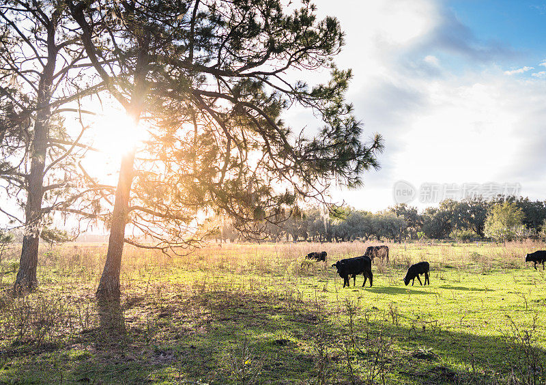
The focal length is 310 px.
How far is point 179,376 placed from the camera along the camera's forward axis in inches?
169

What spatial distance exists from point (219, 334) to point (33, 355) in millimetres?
3178

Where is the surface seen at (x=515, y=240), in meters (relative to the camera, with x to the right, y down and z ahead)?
(24.07, 4.77, 30.34)

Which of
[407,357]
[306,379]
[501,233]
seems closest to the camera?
[306,379]

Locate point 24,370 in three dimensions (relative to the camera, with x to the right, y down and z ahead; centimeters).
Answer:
(-375, 269, 462)

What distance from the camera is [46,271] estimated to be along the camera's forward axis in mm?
15359

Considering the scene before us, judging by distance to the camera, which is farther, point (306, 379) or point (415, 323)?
point (415, 323)

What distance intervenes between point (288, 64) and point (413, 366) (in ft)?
27.5

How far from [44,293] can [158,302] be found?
424 centimetres

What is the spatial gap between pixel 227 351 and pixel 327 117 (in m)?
7.39

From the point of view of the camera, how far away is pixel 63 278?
1310cm

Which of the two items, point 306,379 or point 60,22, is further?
point 60,22

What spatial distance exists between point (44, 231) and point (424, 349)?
1223 centimetres

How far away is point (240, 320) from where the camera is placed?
729 centimetres

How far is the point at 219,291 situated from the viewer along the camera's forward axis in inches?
423

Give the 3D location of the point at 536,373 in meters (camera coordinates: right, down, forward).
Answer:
(3.43, 2.35, 3.98)

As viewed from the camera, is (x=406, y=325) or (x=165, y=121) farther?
(x=165, y=121)

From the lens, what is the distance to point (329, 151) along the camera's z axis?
371 inches

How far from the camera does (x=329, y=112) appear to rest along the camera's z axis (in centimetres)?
981

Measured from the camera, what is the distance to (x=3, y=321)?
7043mm

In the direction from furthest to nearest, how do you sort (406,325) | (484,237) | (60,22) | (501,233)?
(484,237) > (501,233) > (60,22) > (406,325)

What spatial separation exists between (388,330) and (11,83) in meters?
15.7

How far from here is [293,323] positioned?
275 inches
